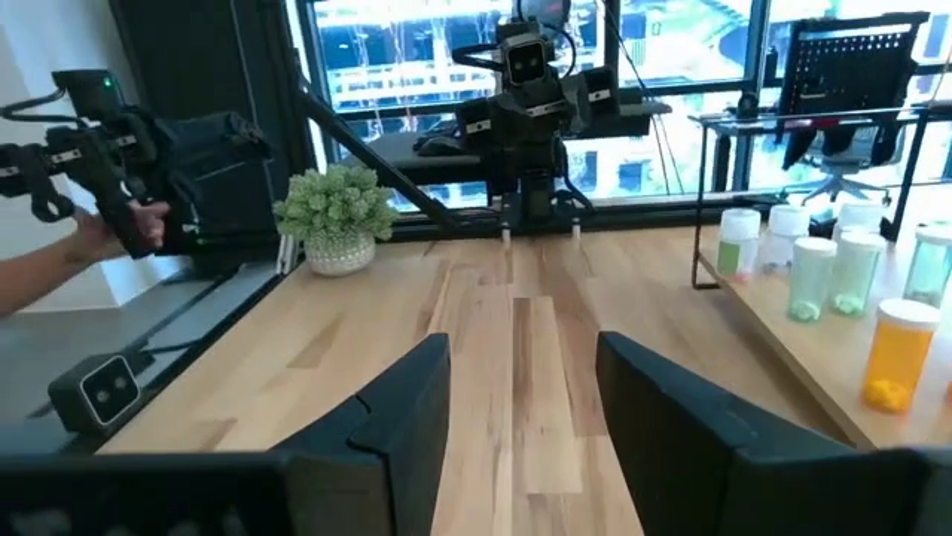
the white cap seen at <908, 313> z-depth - 25.7 cm
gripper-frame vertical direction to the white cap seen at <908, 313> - down
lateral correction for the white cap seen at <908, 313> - 21.5 cm right
